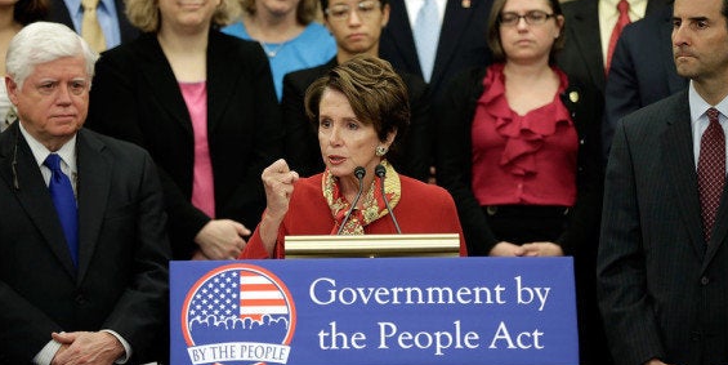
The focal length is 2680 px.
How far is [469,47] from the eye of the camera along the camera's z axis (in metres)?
13.0

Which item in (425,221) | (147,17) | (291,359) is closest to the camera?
(291,359)

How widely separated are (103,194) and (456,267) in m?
2.65

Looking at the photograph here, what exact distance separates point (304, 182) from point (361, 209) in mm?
439

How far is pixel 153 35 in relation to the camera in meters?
12.1

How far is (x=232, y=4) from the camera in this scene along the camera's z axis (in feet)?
41.5

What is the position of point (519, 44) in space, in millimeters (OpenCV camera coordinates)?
(706, -624, 12144)

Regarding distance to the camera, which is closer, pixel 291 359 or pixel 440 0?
pixel 291 359

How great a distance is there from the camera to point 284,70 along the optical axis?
12.9 m

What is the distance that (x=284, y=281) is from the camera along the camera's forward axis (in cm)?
736

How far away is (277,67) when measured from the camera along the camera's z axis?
1287 cm

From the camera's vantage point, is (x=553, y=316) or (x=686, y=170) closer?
(x=553, y=316)

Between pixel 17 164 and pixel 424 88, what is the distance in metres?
2.91

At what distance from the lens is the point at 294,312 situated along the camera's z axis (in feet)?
24.1

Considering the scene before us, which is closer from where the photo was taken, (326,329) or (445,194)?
(326,329)

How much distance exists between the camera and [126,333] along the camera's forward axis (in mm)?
9340

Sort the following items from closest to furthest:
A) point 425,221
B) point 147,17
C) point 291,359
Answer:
point 291,359 < point 425,221 < point 147,17

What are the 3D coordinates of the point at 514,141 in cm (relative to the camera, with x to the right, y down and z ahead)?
(66, -18, 1182)

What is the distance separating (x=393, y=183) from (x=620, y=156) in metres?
0.98

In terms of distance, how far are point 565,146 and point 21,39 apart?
3.05 m

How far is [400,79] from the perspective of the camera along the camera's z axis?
9297mm

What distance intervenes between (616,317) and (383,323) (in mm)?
2241

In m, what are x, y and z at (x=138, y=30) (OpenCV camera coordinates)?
(-1.10, -0.74, 13.07)
